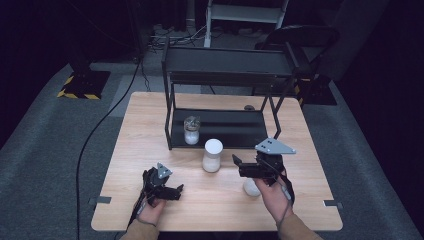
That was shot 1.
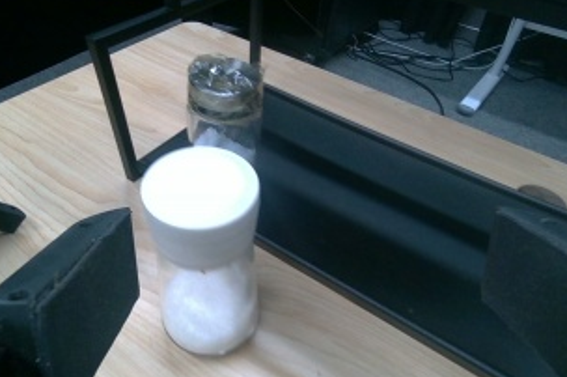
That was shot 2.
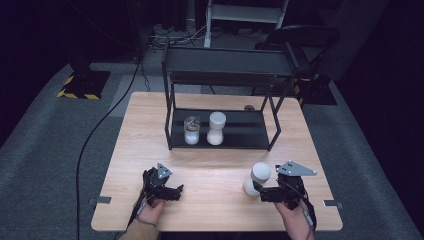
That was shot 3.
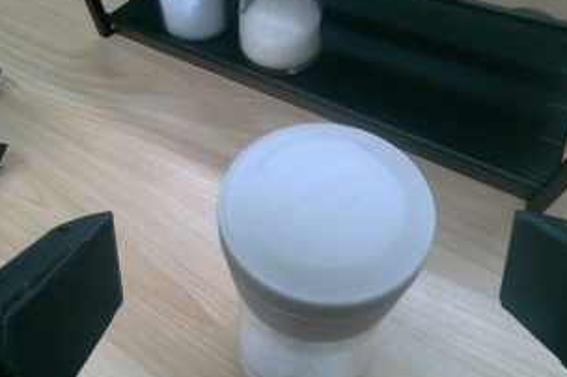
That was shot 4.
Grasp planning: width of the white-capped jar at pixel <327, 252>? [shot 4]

4.9 centimetres.

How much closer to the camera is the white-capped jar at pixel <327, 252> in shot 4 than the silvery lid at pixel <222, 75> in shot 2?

19.0 centimetres.

